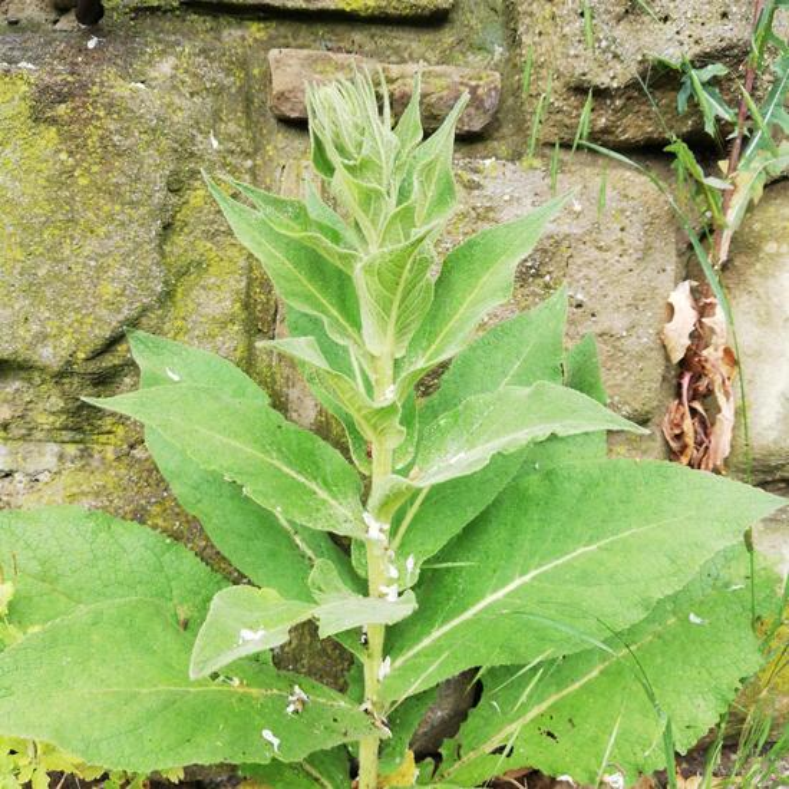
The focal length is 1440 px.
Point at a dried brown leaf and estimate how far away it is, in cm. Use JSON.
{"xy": [680, 322], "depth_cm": 120.5}
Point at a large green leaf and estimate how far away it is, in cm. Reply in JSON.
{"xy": [567, 564], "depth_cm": 99.6}
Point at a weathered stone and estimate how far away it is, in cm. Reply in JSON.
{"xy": [590, 261], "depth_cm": 120.3}
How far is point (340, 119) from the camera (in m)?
0.941
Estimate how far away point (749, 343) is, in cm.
122.1
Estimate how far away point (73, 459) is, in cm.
112.5
